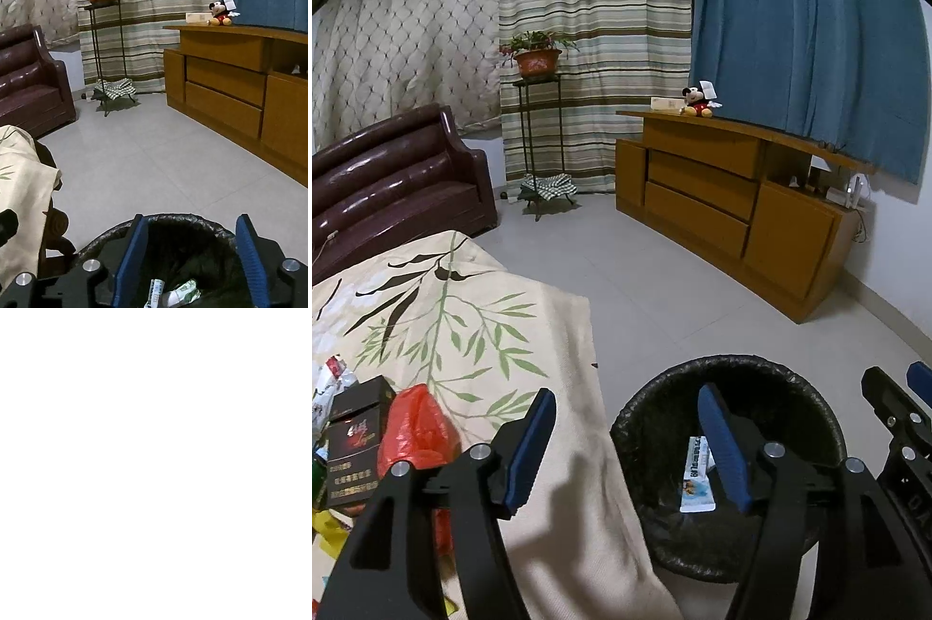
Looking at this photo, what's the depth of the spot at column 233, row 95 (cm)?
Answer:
122.7 cm from the camera.
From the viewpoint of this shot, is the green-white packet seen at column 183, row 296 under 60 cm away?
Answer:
Yep.
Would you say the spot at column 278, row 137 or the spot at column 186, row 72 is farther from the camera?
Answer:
The spot at column 186, row 72, I'd say.
